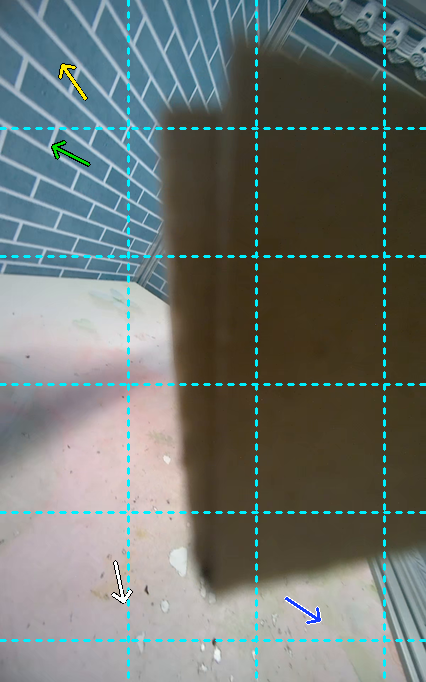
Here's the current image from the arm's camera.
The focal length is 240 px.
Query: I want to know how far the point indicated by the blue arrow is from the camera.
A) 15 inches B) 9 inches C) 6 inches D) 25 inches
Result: B
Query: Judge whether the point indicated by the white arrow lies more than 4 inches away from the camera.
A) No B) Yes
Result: B
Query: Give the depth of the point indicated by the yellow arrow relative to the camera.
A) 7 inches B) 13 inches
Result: B
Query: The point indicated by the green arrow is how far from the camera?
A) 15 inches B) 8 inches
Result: A
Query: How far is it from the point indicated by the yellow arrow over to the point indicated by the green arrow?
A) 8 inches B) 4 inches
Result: B
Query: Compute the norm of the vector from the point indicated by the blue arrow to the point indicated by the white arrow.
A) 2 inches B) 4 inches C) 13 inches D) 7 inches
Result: D
